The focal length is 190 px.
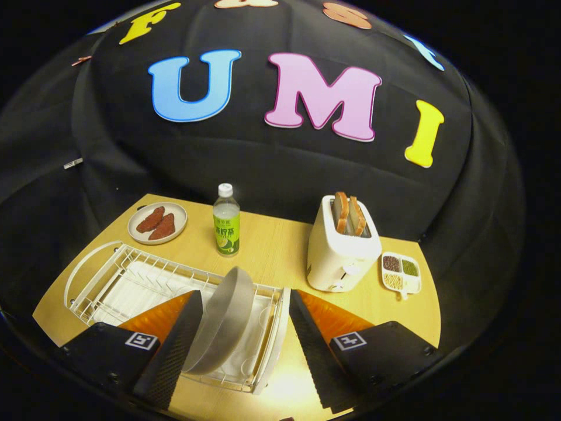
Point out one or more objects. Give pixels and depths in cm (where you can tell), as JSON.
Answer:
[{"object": "glossy white toaster", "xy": [340, 254], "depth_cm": 32.9}, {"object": "small white divided tray", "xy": [401, 272], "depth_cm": 44.9}, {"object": "pale wood-grain table", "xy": [275, 251], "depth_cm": 50.1}, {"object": "clear plastic bottle", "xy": [227, 221]}, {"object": "small round plate", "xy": [158, 223], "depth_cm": 50.2}, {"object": "dish rack", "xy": [128, 280], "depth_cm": 31.8}]

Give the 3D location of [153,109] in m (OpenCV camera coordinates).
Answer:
(-0.422, -0.423, 0.469)

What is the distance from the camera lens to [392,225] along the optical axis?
2.433 ft

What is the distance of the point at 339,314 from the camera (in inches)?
3.97

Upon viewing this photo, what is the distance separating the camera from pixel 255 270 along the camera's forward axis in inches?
17.23

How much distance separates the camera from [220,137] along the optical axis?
552 mm

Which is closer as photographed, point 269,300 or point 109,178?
point 269,300

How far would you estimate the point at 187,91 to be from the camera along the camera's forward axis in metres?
0.443

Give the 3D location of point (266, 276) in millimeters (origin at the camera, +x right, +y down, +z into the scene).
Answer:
(-30, 177, 427)

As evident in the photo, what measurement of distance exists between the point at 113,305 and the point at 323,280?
48.0cm

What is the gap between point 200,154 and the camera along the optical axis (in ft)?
1.931

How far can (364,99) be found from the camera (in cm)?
45.4

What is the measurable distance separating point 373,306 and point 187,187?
76.2 cm

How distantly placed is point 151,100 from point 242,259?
68.9cm

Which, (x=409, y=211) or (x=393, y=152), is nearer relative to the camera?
(x=393, y=152)

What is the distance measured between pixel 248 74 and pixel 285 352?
2.574ft

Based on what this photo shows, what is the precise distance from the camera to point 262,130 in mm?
538

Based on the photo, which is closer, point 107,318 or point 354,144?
point 107,318
